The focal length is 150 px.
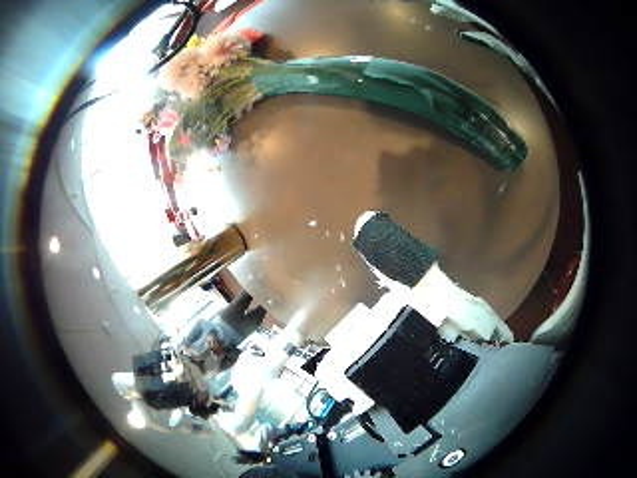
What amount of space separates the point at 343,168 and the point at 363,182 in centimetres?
2.6

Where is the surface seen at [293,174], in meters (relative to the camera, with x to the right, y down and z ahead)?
(-0.027, -0.082, 0.192)

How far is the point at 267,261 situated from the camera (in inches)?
13.69

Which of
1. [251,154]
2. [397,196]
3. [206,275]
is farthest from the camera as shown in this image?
[206,275]

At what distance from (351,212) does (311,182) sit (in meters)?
0.062

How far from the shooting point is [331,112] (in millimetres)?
127

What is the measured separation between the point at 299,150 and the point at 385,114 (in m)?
0.105

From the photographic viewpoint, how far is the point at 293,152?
175 millimetres

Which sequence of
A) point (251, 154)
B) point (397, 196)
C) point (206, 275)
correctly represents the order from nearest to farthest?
point (397, 196)
point (251, 154)
point (206, 275)

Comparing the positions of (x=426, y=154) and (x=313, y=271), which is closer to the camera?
(x=426, y=154)

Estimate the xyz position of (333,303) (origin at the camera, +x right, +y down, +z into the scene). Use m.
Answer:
(0.039, 0.135, 0.282)

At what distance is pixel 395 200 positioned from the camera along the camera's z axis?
0.138 m

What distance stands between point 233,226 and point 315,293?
0.859 feet

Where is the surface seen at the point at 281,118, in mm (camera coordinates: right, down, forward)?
(-41, -149, 158)

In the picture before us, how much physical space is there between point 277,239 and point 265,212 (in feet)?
0.187

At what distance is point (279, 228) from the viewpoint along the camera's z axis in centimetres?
26.1

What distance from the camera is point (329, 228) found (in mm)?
202

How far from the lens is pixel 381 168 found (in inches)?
5.18

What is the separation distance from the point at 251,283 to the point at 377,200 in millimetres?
505

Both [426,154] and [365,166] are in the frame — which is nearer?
[426,154]

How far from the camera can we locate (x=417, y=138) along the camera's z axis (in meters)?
0.100

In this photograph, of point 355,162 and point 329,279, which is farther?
point 329,279

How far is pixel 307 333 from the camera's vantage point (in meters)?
0.464
